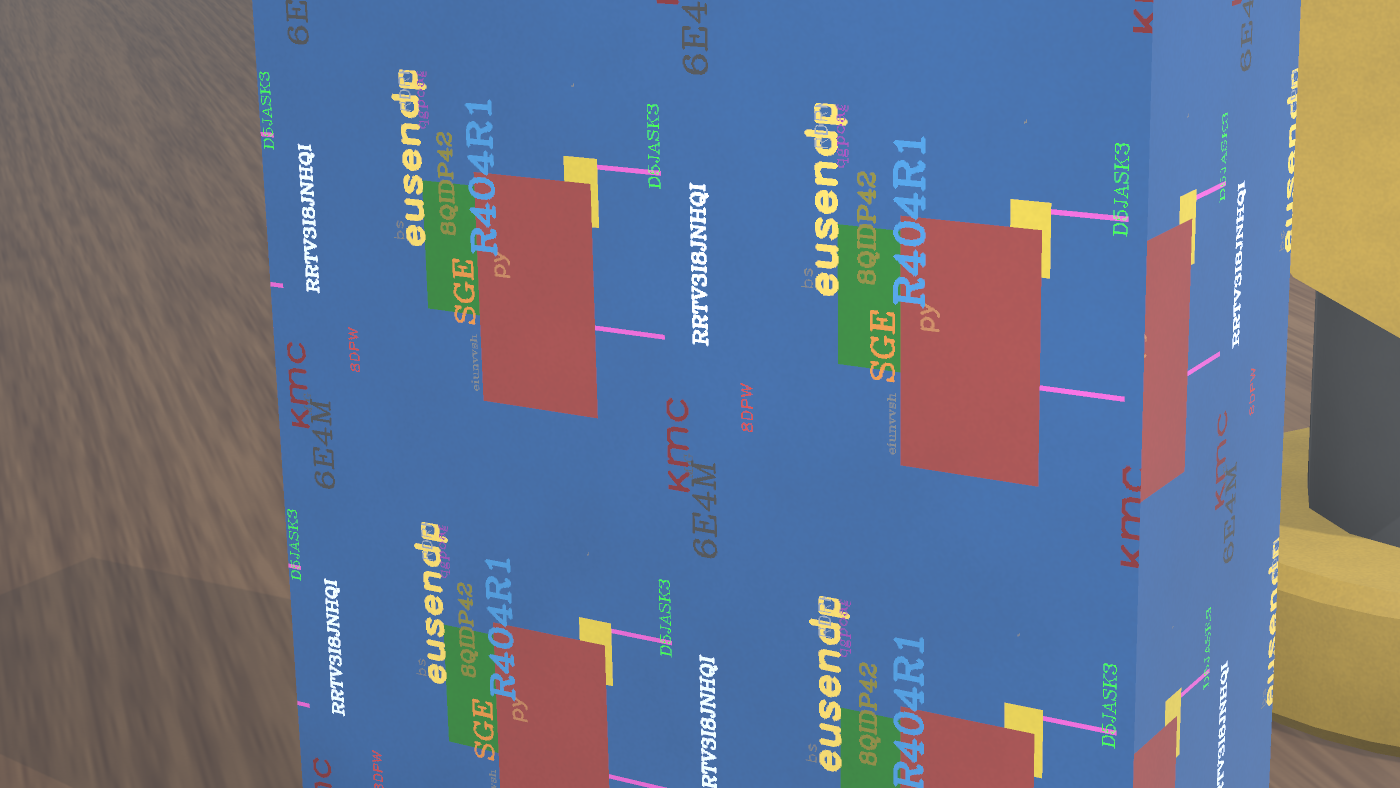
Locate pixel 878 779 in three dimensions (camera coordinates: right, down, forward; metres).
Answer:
(0.028, 0.060, 0.421)

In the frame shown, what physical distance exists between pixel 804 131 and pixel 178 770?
226 millimetres

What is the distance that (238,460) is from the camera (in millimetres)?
760

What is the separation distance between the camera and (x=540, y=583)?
0.447 m

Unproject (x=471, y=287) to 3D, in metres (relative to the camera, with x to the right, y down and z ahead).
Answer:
(-0.037, -0.017, 0.440)

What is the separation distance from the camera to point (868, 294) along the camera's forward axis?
1.314 ft

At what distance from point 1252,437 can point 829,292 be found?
0.073 m

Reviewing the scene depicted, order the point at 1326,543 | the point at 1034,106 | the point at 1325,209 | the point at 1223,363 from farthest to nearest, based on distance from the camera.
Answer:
1. the point at 1326,543
2. the point at 1325,209
3. the point at 1223,363
4. the point at 1034,106

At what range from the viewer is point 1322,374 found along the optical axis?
1.894 ft

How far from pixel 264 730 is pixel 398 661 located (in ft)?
0.368

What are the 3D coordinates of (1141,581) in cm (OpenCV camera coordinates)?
(6.4, 2.7, 39.0)

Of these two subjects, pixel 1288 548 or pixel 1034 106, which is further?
pixel 1288 548

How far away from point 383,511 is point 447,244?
0.167 ft

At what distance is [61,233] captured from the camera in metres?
1.061

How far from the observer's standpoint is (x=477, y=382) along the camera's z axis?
44.4cm

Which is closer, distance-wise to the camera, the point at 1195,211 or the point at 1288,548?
the point at 1195,211

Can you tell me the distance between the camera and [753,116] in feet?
1.324

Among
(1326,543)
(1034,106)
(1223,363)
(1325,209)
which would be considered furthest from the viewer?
(1326,543)

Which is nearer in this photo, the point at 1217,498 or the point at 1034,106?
the point at 1034,106

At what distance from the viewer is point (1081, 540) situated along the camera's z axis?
392mm

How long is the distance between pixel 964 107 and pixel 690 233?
5.2 centimetres

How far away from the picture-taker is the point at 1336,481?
0.575 m

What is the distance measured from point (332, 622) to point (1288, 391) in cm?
41.3
